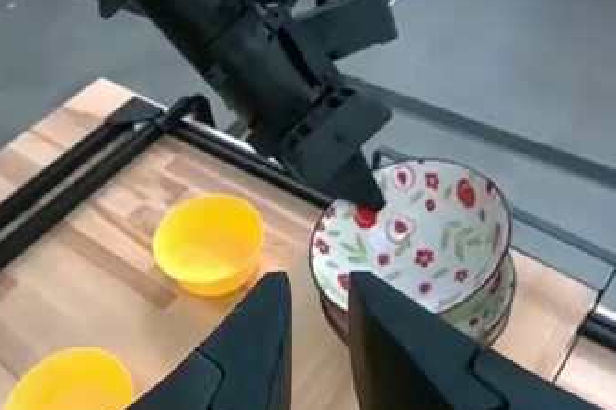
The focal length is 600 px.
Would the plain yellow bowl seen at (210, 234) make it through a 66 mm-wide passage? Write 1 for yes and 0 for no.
0

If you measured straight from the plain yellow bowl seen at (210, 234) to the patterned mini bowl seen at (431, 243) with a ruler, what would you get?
Roughly 332 mm

